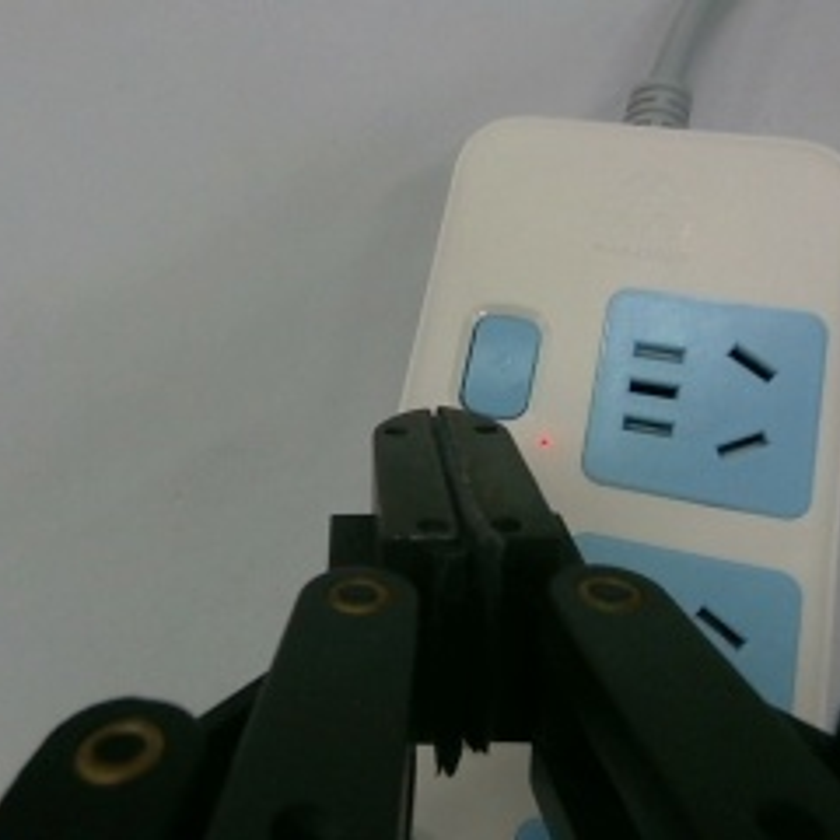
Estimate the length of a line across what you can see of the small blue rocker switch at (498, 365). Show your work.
Physical size ~ 1.2 cm
Edges: (465, 360), (534, 371)
Size in the image = sqrt((534 - 465)**2 + (371 - 360)**2) = 70 px
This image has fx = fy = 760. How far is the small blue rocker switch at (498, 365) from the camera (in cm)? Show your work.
Depth = focal length * physical size / size in the image = 760 * 1.2 / 70 = 13.0 cm
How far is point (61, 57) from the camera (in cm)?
20.6
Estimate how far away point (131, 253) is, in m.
0.18
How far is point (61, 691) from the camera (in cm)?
15.7
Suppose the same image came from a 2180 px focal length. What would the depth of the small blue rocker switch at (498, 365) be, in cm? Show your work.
Depth = focal length * physical size / size in the image = 2180 * 1.2 / 70 = 37.4 cm
